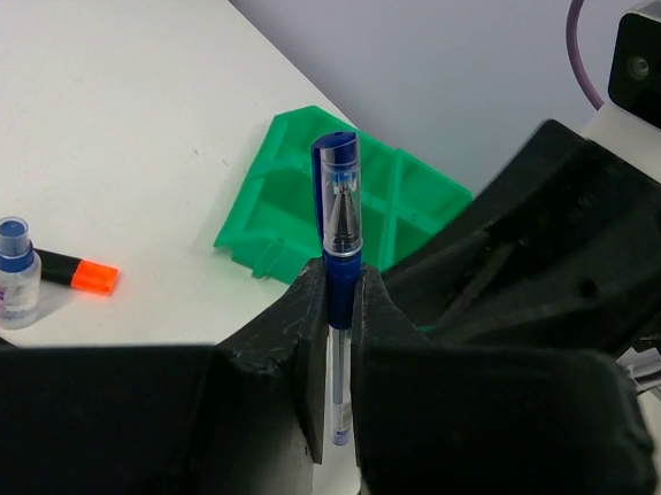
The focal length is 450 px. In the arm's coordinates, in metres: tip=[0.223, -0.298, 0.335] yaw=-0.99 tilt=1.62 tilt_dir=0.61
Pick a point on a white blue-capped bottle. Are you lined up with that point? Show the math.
White blue-capped bottle: at (15, 258)
Where the gripper would land if it went straight down: (151, 481)
Gap right in the picture: about -0.139 m
Gap up in the picture: about 0.095 m
Picture right, in the arm's axes = (cos(yaw), sin(yaw)) = (cos(-0.99), sin(-0.99)) = (0.549, -0.836)
Picture up, in the arm's axes = (-sin(yaw), cos(yaw)) = (0.836, 0.549)
Move = gap right * picture right + gap up * picture up = -0.139 * (0.549, -0.836) + 0.095 * (0.836, 0.549) = (0.003, 0.168) m
New position = tip + move = (0.223, -0.298) + (0.003, 0.168) = (0.226, -0.130) m
Distance to move = sqrt(0.003^2 + 0.168^2) = 0.168 m
Lined up (within 0.02 m)? 0.168 >= 0.02, so no
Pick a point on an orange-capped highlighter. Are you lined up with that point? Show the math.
Orange-capped highlighter: at (79, 273)
Where the gripper would land if it went straight down: (151, 481)
Gap right in the picture: about -0.113 m
Gap up in the picture: about 0.147 m
Picture right, in the arm's axes = (cos(yaw), sin(yaw)) = (cos(-0.99), sin(-0.99)) = (0.549, -0.836)
Picture up, in the arm's axes = (-sin(yaw), cos(yaw)) = (0.836, 0.549)
Move = gap right * picture right + gap up * picture up = -0.113 * (0.549, -0.836) + 0.147 * (0.836, 0.549) = (0.061, 0.175) m
New position = tip + move = (0.223, -0.298) + (0.061, 0.175) = (0.284, -0.123) m
Distance to move = sqrt(0.061^2 + 0.175^2) = 0.185 m
Lined up (within 0.02 m)? 0.185 >= 0.02, so no
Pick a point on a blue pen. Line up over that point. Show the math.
Blue pen: at (335, 151)
Where the gripper would land if it went straight down: (151, 481)
Gap right in the picture: about -0.028 m (measured in the arm's xy plane; from this camera angle, the point appears right of the landing spot)
Gap up in the picture: about -0.007 m (measured in the arm's xy plane; from this camera angle, the point appears above the landing spot)
Picture right, in the arm's axes = (cos(yaw), sin(yaw)) = (cos(-0.99), sin(-0.99)) = (0.549, -0.836)
Picture up, in the arm's axes = (-sin(yaw), cos(yaw)) = (0.836, 0.549)
Move = gap right * picture right + gap up * picture up = -0.028 * (0.549, -0.836) + (-0.007) * (0.836, 0.549) = (-0.021, 0.020) m
New position = tip + move = (0.223, -0.298) + (-0.021, 0.020) = (0.202, -0.278) m
Distance to move = sqrt((-0.021)^2 + 0.020^2) = 0.029 m
Lined up before moving (within 0.02 m)? 0.029 >= 0.02, so no
